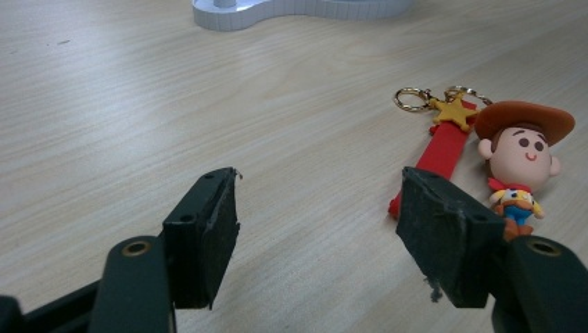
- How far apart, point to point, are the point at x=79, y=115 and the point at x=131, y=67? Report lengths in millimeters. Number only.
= 57
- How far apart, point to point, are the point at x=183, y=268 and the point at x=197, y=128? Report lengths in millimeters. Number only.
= 119
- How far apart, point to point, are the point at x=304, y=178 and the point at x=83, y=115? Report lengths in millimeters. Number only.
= 137
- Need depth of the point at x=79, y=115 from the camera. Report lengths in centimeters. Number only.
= 17.6
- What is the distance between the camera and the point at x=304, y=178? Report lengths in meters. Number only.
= 0.151
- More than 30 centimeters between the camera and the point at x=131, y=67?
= no
